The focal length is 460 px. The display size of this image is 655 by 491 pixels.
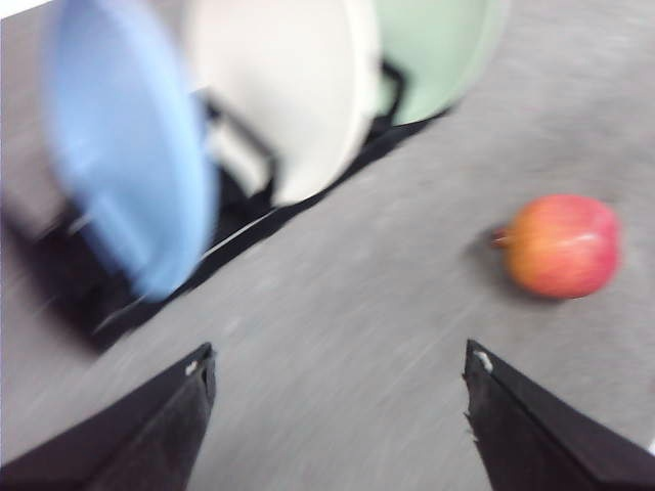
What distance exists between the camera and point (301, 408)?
0.325m

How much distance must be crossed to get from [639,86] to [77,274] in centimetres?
61.2

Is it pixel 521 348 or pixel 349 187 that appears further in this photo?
pixel 349 187

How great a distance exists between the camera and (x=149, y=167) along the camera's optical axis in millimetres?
317

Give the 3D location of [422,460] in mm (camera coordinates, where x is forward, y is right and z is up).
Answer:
(308, 54, -143)

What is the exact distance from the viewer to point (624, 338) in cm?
36.2

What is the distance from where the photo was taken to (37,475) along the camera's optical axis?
0.070 metres

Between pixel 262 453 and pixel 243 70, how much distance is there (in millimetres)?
298

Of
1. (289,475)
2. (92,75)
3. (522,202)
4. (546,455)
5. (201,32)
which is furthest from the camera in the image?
(522,202)

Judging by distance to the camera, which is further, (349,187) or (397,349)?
(349,187)

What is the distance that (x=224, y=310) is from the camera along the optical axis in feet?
1.200

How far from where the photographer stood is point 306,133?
368mm

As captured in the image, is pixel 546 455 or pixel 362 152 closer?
pixel 546 455

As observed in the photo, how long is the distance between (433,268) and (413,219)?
0.176 ft

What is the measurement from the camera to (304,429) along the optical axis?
1.042 feet

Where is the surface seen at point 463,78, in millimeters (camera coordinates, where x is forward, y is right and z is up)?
(393, 103, 141)

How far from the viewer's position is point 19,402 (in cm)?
32.3

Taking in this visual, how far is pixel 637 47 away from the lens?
58.3cm

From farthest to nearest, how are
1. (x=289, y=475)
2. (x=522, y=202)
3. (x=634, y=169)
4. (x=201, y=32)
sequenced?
(x=634, y=169) → (x=522, y=202) → (x=201, y=32) → (x=289, y=475)

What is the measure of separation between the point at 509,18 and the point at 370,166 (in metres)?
0.327

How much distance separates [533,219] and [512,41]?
344 mm

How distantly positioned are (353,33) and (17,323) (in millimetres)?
326

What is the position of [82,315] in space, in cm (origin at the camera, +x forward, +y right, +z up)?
(33.3, -18.4, -5.0)
